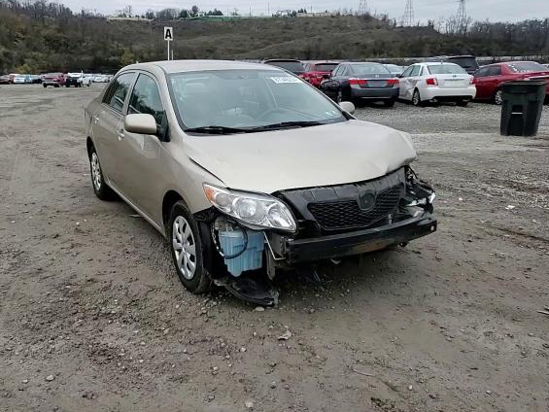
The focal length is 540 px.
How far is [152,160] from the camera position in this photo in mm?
4496

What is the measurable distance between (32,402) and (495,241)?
4182mm

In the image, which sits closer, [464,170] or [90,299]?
[90,299]

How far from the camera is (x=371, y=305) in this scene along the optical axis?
391 centimetres

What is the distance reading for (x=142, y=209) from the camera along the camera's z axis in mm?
4986

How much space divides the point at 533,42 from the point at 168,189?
70.1 metres

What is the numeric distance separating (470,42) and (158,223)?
7903 cm

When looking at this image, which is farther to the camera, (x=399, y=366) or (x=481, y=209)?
(x=481, y=209)

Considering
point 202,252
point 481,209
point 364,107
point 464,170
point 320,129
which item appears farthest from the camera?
point 364,107

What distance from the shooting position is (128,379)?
10.1ft

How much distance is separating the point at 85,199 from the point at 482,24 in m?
80.5

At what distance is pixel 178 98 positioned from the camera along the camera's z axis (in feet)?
15.1

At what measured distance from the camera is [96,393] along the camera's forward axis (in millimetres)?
2959

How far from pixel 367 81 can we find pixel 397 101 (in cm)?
335

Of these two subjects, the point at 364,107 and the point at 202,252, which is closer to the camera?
the point at 202,252

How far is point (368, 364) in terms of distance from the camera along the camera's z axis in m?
3.22

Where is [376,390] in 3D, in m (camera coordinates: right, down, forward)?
(0.56, 1.01, 2.99)

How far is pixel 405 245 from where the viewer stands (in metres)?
4.65

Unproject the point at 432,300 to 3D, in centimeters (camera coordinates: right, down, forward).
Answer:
(116, 69, 401)

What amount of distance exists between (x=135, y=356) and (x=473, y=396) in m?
1.95

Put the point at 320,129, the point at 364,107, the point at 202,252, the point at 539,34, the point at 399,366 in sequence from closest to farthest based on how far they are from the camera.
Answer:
1. the point at 399,366
2. the point at 202,252
3. the point at 320,129
4. the point at 364,107
5. the point at 539,34

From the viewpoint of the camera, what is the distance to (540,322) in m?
3.72

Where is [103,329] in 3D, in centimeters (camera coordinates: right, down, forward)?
(-114, 83, 361)
